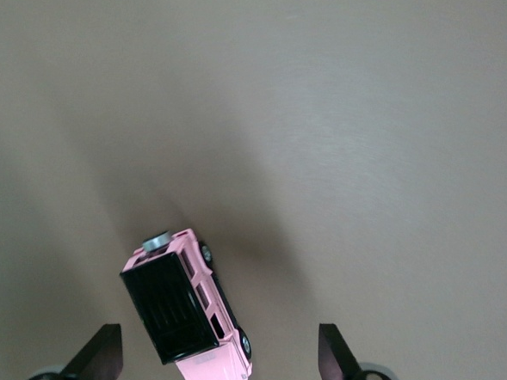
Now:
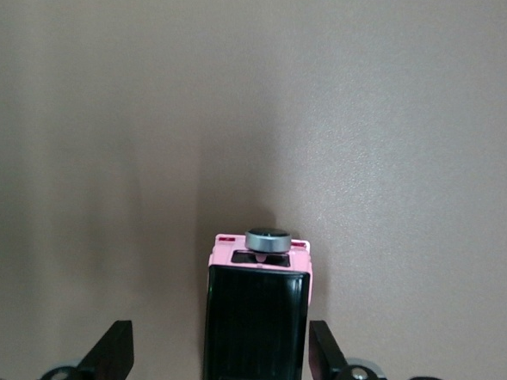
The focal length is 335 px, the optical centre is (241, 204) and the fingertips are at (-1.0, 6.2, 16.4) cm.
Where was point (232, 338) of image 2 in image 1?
[154, 310]
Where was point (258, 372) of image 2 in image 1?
[177, 322]
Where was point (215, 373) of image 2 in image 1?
[155, 334]
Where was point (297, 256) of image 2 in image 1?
[174, 243]
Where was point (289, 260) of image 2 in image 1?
[169, 248]
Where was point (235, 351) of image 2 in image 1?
[159, 316]
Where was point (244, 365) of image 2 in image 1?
[168, 322]
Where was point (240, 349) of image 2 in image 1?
[161, 314]
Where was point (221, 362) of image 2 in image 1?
[154, 326]
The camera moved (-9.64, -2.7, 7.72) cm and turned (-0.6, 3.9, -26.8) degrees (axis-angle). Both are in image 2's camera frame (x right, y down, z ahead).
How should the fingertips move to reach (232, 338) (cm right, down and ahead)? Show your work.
Same point in image 1: (154, 310)
Lens distortion: small
With the camera's turn undone = (154, 310) rotated by (0.6, -3.9, 26.8) degrees = (91, 252)
Disparity in x = 91 - 232 = -141 px
Pixels from centre = 91 - 241 = -150 px
Depth = (focal length * move right - pixels from centre * move ahead) / disparity = (335 * (-9.64) - (-150) * 7.72) / (-141) = (-3229.4 - (-1158)) / (-141) = -2071.4 / (-141) = 14.7 cm
Right of the camera = (x - centre x) * depth / focal length = (232 - 241) * 14.7 / 335 = -0.4 cm
Down from the camera = (y - centre y) * depth / focal length = (338 - 204) * 14.7 / 335 = 5.9 cm
From the fingertips = (right, down, depth) - fingertips = (-0.4, 5.9, 14.7) - (-1.0, 6.2, 16.4) = (0.6, -0.3, -1.7) cm
Would closing now pinch that exact spot? yes
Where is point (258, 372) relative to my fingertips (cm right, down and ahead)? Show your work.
Same point in image 1: (177, 322)
Lens distortion: small
With the camera's turn undone = (177, 322) rotated by (0.6, -3.9, 26.8) degrees = (107, 273)
Disparity in x = 107 - 258 = -151 px
Pixels from centre = 107 - 241 = -134 px
Depth = (focal length * move right - pixels from centre * move ahead) / disparity = (335 * (-9.64) - (-134) * 7.72) / (-151) = (-3229.4 - (-1034.48)) / (-151) = -2194.92 / (-151) = 14.5 cm
Right of the camera = (x - centre x) * depth / focal length = (258 - 241) * 14.5 / 335 = 0.7 cm
Down from the camera = (y - centre y) * depth / focal length = (372 - 204) * 14.5 / 335 = 7.3 cm
From the fingertips = (right, down, depth) - fingertips = (0.7, 7.3, 14.5) - (-1.0, 6.2, 16.4) = (1.7, 1.1, -1.9) cm
Would closing now pinch that exact spot? maybe
